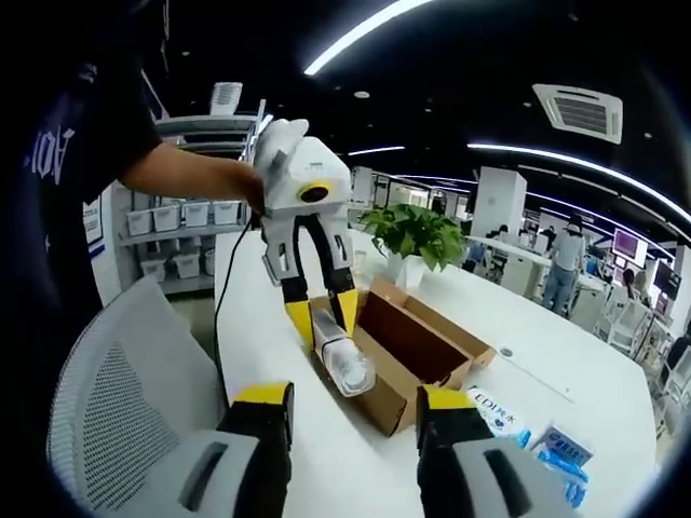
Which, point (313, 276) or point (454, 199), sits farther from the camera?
point (454, 199)

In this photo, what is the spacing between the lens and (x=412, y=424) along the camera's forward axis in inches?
11.40

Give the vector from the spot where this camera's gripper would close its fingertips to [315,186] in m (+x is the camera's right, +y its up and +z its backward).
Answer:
(-0.041, 0.126, -0.033)

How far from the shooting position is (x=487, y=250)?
382.2 cm

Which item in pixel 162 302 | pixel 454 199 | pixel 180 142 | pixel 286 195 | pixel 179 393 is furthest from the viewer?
pixel 454 199

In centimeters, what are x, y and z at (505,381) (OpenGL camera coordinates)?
(32.5, -22.1, -37.7)

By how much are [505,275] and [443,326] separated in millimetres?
3013

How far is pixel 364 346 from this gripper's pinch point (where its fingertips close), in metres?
0.351

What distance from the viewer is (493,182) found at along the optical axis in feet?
14.753

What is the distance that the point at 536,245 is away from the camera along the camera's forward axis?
13.245ft

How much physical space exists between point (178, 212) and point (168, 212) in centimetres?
12.1

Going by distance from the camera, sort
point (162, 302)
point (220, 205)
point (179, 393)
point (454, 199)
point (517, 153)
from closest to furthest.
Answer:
point (179, 393)
point (162, 302)
point (220, 205)
point (517, 153)
point (454, 199)

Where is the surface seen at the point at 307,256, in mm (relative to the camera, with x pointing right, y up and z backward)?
(-228, 109, -1069)

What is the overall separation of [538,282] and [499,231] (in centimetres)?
220.5

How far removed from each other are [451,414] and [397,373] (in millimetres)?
351

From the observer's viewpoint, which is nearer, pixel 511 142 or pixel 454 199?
pixel 511 142

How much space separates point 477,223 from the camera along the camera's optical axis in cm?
490.6

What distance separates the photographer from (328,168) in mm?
158

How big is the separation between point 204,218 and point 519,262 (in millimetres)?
3883

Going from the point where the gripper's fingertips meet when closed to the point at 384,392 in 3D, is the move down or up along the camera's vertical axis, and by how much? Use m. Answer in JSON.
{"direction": "down", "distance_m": 0.091}

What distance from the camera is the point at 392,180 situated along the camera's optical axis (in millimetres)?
5917

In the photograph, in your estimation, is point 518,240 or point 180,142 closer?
point 180,142

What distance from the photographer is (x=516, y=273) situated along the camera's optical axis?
8.632 ft

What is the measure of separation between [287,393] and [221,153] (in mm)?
4213

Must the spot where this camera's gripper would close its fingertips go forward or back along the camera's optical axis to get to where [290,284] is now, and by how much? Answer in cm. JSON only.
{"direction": "forward", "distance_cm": 7.1}

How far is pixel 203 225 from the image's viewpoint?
1.882 m

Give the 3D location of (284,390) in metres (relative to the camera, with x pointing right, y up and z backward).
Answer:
(-0.032, -0.051, -0.093)
